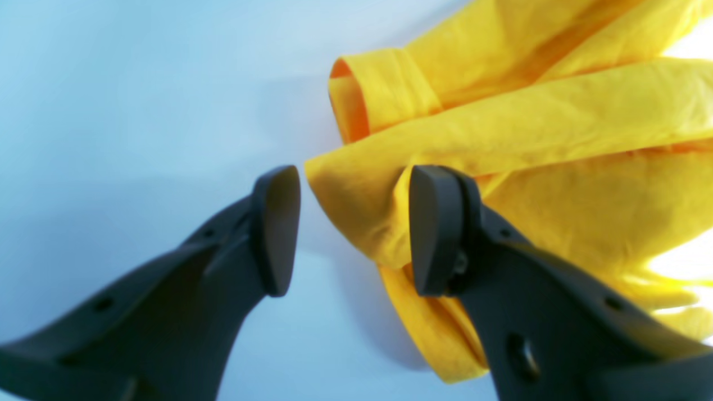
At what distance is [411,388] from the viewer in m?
0.172

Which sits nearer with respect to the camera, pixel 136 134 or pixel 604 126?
pixel 604 126

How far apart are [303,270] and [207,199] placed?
6.9 centimetres

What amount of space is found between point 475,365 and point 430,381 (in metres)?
0.046

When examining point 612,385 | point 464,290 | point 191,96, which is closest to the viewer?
point 612,385

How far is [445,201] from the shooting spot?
0.081 m

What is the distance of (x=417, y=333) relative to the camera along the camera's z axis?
0.139 meters

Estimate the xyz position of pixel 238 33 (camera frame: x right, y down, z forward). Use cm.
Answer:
(-6.3, -8.9, 16.4)

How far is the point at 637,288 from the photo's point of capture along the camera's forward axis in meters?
0.129

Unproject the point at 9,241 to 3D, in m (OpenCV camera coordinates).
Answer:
(-0.234, 0.028, 0.205)

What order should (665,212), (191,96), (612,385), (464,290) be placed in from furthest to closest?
(191,96) > (665,212) > (464,290) > (612,385)

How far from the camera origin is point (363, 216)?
0.115m

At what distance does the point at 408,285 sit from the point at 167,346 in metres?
0.103

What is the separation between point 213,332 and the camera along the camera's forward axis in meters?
0.075

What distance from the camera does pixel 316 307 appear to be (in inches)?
6.88

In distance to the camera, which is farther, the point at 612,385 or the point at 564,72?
the point at 564,72

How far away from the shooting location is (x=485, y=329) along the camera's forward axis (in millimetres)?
81

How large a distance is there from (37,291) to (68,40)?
165 millimetres

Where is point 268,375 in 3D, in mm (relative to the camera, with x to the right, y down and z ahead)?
(-54, 107, 185)

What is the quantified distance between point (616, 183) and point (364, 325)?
0.140m

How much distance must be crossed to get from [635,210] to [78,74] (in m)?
0.299

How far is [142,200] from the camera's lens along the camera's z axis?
0.605ft

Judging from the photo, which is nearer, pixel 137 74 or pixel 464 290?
pixel 464 290
